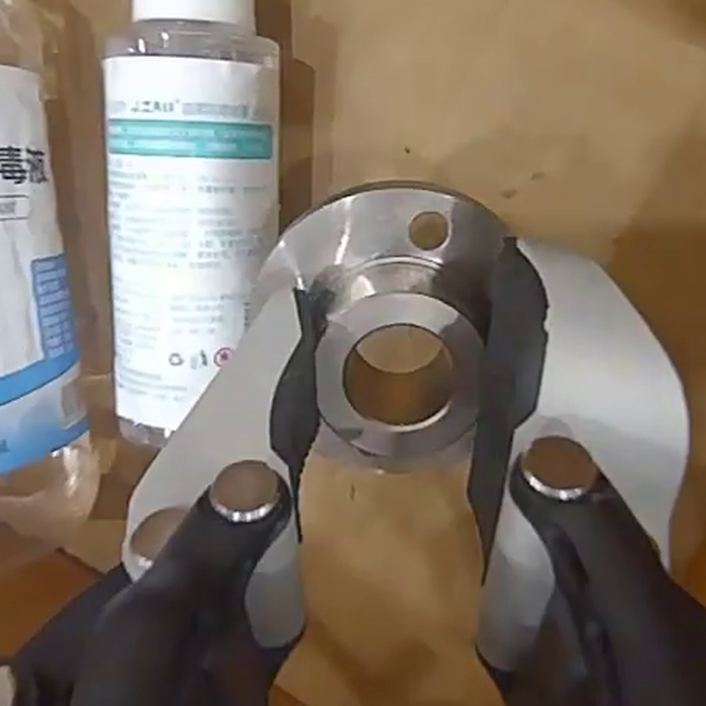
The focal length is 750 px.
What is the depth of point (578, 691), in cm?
7.2
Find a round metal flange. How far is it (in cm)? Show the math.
Position in the image: (393, 257)
Edges: (346, 459), (394, 183)
Span in the image = √((394 − 346)² + (459 − 183)²) = 280 px
Actual span ≈ 5.4 cm
Depth = focal length × actual span ÷ span in the image = 750 × 5.4 ÷ 280 = 14.5 cm
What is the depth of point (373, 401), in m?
0.142
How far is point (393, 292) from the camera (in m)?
0.133
